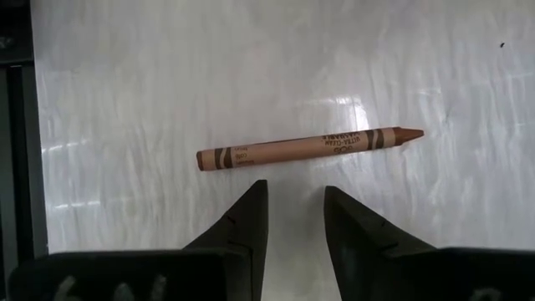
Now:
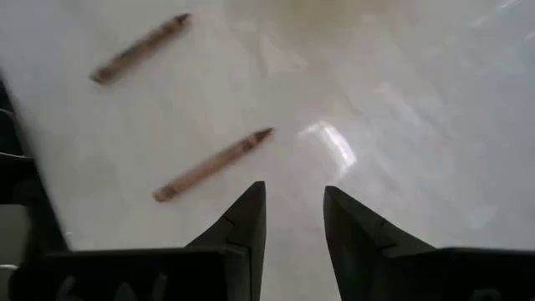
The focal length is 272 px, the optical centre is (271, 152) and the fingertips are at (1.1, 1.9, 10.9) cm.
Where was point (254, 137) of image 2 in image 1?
[393, 133]
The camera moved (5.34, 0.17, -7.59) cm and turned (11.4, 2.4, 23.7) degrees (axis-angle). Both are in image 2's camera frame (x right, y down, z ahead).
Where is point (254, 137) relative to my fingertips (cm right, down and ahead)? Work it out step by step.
Same point in image 1: (393, 133)
Lens distortion: small
Corrected for the turn = (393, 133) rotated by (-11.4, -2.4, -23.7) degrees = (372, 142)
Disparity in x = 372 - 254 = 118 px
Pixels from centre = 372 - 271 = 101 px
Depth = (focal length × move right - pixels from centre × move ahead) / disparity = (272 × 5.34 - 101 × (-7.59)) / 118 = (1452.48 - (-766.59)) / 118 = 2219.07 / 118 = 18.8 cm
Right of the camera = (x - centre x) × depth / focal length = (254 - 271) × 18.8 / 272 = -1.2 cm
Down from the camera = (y - centre y) × depth / focal length = (137 - 152) × 18.8 / 272 = -1.0 cm
Offset = (right, down, depth) - fingertips = (-1.2, -1.0, 18.8) - (1.1, 1.9, 10.9) = (-2.3, -2.9, 7.9) cm
If I closed now, would that point be between the fingertips? no
